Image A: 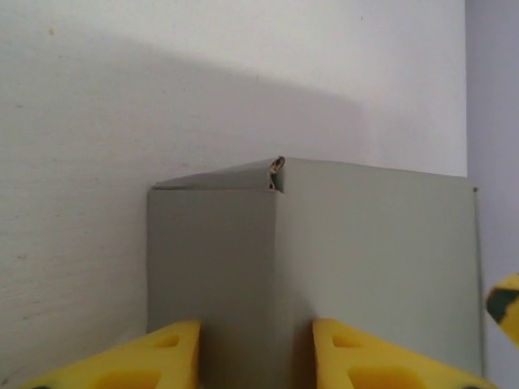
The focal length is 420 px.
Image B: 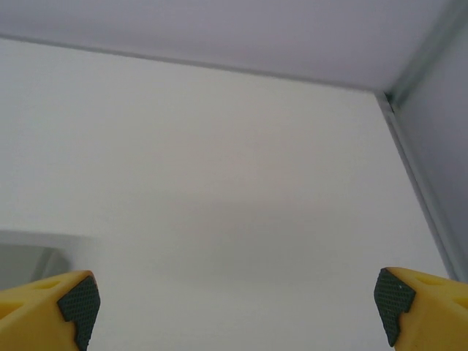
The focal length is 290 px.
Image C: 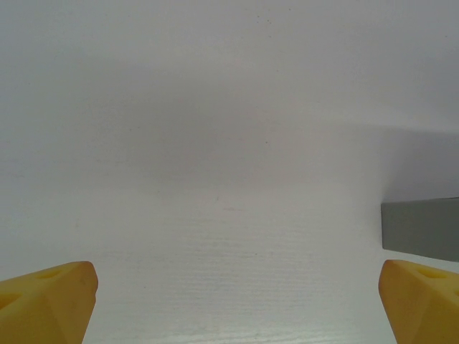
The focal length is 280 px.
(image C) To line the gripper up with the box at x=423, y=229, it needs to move 14.1cm right.
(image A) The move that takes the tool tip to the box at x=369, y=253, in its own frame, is 2.8cm right, 1.6cm up and 1.2cm forward.
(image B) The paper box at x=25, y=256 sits 26.3cm from the camera.
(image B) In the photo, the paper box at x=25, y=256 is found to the left of the gripper.
